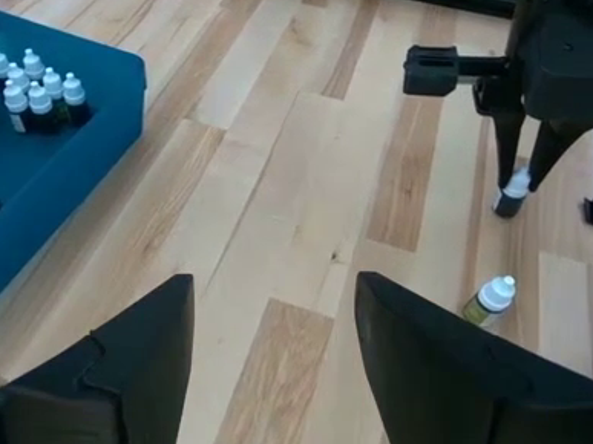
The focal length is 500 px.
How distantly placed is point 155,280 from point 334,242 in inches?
5.40

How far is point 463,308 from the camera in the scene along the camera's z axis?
14.35 inches

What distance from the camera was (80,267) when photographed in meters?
0.344

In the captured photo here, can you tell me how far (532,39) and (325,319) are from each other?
21.6cm

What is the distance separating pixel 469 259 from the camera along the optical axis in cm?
39.0

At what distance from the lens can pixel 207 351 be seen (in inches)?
12.61

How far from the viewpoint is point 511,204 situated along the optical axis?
0.409 meters

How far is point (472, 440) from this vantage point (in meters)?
0.066

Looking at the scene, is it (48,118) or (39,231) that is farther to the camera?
(48,118)

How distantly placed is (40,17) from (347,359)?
49.6 centimetres

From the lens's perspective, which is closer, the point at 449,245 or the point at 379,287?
the point at 379,287

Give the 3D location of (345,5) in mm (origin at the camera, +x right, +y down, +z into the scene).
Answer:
(57, -259, 597)

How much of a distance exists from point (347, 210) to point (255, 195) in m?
0.075

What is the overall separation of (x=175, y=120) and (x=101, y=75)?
0.075m

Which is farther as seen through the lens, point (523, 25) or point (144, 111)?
point (144, 111)

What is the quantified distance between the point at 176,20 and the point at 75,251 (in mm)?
319

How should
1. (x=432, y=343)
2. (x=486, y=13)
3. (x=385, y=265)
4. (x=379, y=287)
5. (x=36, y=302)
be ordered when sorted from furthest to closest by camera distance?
(x=486, y=13) → (x=385, y=265) → (x=36, y=302) → (x=379, y=287) → (x=432, y=343)

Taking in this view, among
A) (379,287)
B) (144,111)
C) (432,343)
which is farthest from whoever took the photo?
(144,111)

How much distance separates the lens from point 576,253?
1.334 ft

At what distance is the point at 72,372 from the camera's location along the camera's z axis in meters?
0.061

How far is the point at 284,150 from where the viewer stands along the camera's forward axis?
0.438 m

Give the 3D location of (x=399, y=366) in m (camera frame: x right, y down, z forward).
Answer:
(0.017, 0.024, 0.086)

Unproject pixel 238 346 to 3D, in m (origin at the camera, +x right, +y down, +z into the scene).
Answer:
(-0.039, 0.082, 0.324)
